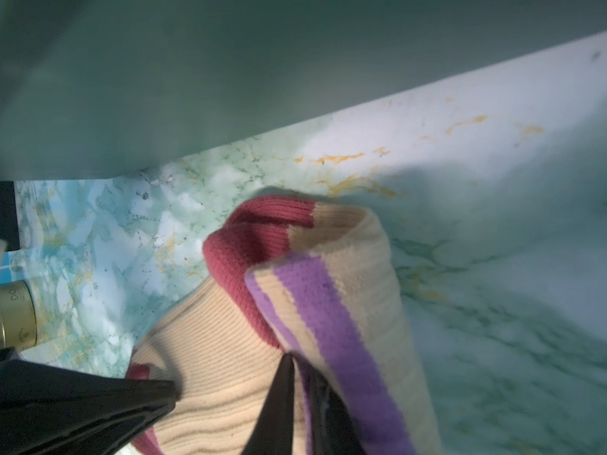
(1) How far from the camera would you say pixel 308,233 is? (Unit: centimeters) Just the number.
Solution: 9.4
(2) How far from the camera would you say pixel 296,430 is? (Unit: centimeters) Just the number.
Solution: 9.7
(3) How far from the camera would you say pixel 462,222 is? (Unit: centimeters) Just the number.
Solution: 7.7
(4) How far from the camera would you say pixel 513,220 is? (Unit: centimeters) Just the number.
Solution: 7.0
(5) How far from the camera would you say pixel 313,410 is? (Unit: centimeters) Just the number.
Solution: 7.4
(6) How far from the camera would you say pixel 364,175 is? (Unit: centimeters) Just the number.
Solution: 9.1
